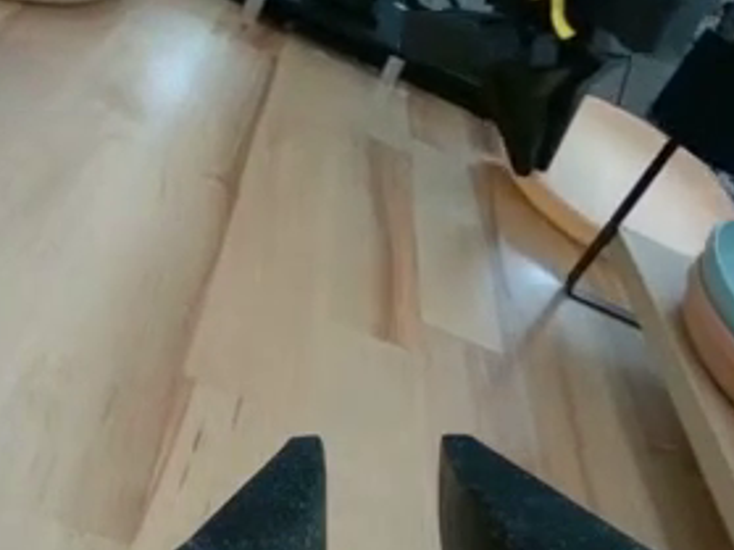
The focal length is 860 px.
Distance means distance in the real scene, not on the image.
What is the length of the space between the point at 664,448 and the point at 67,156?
0.286 m

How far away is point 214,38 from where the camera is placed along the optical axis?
0.515 meters

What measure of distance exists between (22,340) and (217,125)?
0.200 metres

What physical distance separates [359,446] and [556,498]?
208 mm

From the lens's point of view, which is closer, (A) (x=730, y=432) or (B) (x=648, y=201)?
(A) (x=730, y=432)

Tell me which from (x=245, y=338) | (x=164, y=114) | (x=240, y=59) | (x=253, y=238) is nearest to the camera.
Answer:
(x=245, y=338)

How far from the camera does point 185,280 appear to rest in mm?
316

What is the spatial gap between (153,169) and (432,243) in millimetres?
145

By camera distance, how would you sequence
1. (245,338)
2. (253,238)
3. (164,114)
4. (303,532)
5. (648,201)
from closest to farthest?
1. (303,532)
2. (245,338)
3. (253,238)
4. (164,114)
5. (648,201)

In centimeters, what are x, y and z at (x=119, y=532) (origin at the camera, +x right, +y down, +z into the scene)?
(-6.5, 6.8, 21.8)

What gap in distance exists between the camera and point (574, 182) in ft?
1.811

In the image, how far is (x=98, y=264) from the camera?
300 mm

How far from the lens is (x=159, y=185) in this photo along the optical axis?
35.9cm

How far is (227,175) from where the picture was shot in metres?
0.394

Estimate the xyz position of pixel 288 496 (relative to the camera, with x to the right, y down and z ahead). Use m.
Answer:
(-0.008, 0.022, 0.084)

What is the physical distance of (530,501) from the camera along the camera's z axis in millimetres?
84

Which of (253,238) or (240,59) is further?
(240,59)

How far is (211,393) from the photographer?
275 mm

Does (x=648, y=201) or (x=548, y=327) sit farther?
(x=648, y=201)

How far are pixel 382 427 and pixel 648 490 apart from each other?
12.4cm

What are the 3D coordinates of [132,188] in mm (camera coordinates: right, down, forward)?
(-96, -35, 348)

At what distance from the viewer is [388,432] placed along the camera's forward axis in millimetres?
302
